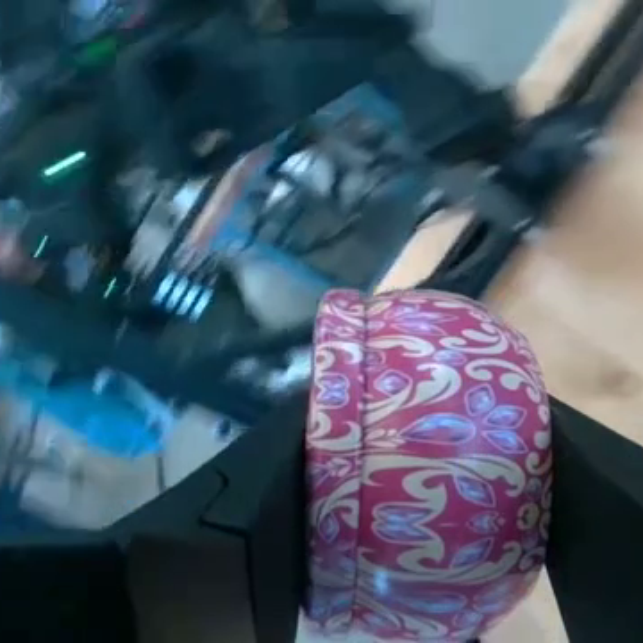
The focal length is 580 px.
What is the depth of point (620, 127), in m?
0.572
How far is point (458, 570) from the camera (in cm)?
8.3
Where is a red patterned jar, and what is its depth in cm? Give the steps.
Location: (427, 427)
Edge pixels: (308, 466), (551, 466)
Size in the image = 551 - 308 = 243 px
True size ≈ 3.7 cm
Depth = focal length * true size / size in the image = 580 * 3.7 / 243 = 8.8 cm
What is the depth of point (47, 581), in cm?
3.4
